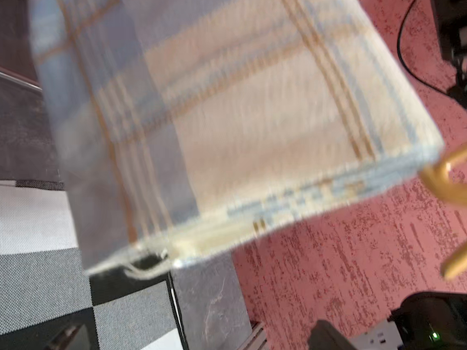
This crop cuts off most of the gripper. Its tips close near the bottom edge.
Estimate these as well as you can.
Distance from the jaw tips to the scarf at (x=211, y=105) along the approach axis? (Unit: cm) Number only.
9
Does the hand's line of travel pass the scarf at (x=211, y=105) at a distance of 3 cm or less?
No
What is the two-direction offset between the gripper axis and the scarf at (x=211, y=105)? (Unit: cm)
1 to the right, 5 up
